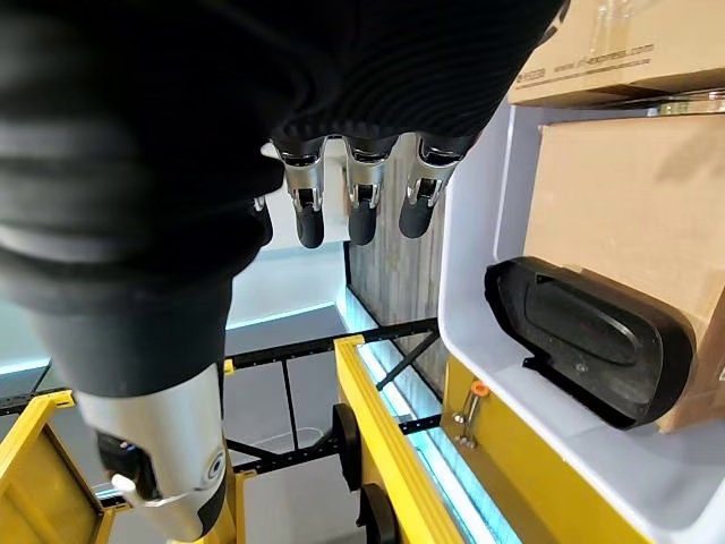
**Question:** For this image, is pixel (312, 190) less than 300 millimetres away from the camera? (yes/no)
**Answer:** yes

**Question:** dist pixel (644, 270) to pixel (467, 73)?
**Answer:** 39 centimetres

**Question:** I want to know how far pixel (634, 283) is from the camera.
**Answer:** 36 centimetres

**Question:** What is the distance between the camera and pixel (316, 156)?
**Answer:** 15 centimetres

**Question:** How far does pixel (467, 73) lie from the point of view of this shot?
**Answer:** 7 centimetres

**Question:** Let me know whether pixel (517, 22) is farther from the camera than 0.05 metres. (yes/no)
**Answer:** yes

